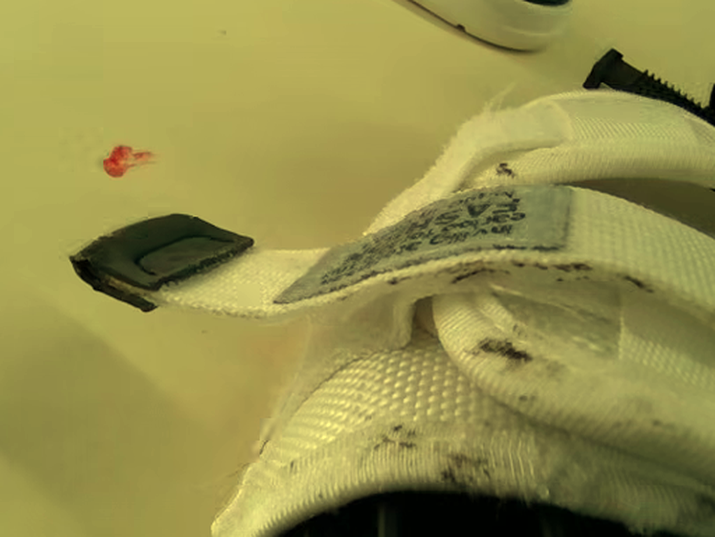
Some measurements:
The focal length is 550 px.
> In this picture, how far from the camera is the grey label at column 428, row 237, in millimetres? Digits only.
64
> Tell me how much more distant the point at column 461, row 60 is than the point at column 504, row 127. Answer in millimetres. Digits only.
161
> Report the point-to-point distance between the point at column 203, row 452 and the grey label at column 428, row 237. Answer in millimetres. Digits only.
77
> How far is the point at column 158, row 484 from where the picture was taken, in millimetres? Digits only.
108
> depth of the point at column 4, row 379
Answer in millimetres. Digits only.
112
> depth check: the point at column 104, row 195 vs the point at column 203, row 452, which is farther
point at column 104, row 195
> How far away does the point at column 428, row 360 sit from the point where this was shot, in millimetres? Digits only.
62
